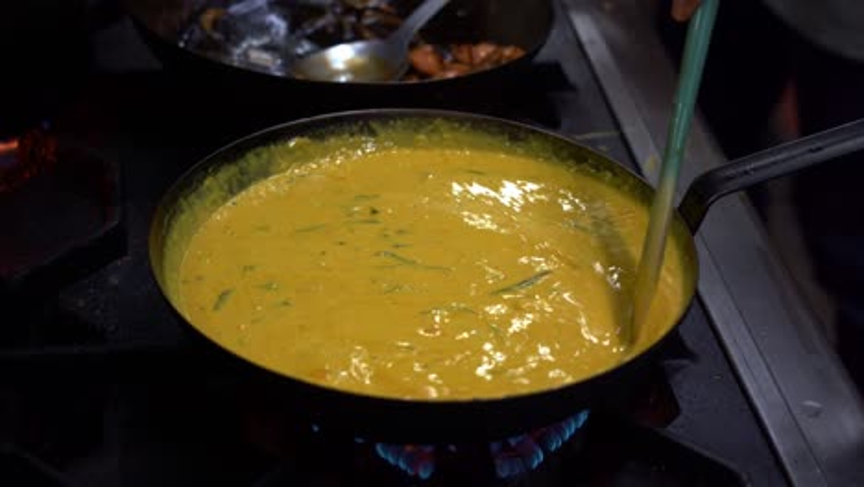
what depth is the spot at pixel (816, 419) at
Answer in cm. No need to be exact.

82 centimeters.

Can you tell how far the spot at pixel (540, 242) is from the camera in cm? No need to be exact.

84 centimeters.

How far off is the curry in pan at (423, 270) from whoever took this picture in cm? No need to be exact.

80 centimeters.

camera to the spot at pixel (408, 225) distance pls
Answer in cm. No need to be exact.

85 centimeters.

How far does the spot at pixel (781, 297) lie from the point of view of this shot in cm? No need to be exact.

90 centimeters.

